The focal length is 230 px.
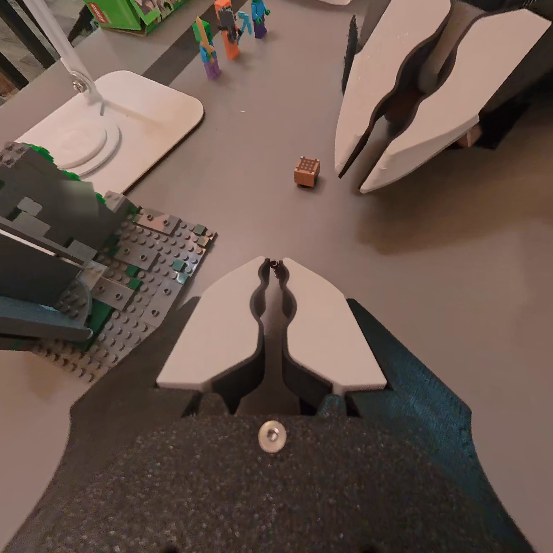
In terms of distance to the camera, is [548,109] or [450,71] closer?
[450,71]

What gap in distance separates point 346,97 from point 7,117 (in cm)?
40.0

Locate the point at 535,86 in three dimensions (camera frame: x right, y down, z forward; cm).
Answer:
(22.1, -16.2, 19.8)

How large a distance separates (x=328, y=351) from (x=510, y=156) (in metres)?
0.23

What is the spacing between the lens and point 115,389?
2.39 inches

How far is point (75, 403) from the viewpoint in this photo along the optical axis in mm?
146

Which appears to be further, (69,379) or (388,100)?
(69,379)

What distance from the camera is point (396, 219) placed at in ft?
0.56

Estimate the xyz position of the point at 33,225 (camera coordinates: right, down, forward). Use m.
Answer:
(-0.147, -0.031, 0.140)

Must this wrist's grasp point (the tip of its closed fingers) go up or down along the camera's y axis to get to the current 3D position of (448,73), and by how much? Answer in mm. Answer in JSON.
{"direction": "up", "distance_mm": 85}

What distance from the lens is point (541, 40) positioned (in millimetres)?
97

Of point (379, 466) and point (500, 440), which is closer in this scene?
point (379, 466)

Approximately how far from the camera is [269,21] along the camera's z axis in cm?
28.8

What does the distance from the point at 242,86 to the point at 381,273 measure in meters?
0.24

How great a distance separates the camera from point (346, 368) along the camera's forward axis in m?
0.07

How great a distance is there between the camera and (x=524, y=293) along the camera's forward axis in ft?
0.46

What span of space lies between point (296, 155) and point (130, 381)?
20.3cm

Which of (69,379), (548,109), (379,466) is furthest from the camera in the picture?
(548,109)

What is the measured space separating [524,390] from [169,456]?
0.571 ft

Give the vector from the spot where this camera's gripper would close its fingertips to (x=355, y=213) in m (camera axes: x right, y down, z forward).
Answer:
(0.061, -0.039, 0.032)

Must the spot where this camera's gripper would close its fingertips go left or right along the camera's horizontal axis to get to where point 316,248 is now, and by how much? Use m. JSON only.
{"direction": "right", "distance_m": 0.030}

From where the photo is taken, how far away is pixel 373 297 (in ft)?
0.50

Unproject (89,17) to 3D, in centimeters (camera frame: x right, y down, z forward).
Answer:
(-135.0, -186.8, 167.4)

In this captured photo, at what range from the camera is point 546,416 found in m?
0.12

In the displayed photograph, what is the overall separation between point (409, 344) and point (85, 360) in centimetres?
20.5

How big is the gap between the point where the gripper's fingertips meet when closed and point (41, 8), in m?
0.29

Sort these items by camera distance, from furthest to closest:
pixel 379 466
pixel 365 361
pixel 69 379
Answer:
1. pixel 69 379
2. pixel 365 361
3. pixel 379 466
